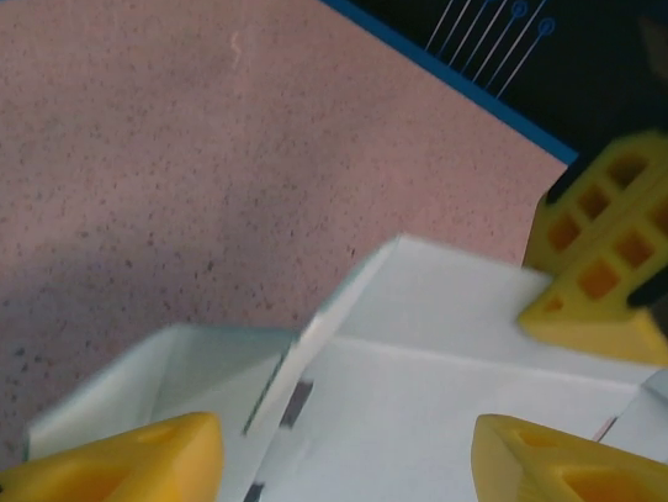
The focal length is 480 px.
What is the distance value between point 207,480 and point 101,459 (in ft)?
0.070

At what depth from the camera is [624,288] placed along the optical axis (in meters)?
0.120

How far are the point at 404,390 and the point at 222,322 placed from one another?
0.153 m

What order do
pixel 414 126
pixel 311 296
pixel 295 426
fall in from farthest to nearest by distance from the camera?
pixel 414 126
pixel 311 296
pixel 295 426

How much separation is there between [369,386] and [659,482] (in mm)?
91

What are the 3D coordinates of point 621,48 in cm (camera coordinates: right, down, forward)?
(31.2, -21.9, 51.6)

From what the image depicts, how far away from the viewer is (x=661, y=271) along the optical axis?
0.113 metres

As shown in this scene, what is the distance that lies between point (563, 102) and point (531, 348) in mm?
512

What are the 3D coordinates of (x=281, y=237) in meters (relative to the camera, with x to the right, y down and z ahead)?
(-0.036, -0.009, 0.334)

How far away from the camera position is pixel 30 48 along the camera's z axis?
0.365 meters

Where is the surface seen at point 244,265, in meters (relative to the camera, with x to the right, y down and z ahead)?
(-0.057, 0.010, 0.308)

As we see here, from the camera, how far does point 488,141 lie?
1.698 feet

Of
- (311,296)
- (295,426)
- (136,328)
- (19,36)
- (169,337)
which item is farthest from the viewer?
(19,36)

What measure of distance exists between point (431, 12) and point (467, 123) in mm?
172

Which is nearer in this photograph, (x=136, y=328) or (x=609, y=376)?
(x=609, y=376)

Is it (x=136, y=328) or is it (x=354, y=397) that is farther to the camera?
(x=136, y=328)

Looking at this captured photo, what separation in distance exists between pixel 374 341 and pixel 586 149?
8.5cm

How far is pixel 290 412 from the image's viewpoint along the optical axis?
142mm

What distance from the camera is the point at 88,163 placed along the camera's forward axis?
31.6 cm

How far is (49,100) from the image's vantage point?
1.111 ft

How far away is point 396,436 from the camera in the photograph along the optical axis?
0.533ft

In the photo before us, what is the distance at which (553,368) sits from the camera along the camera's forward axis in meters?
0.168
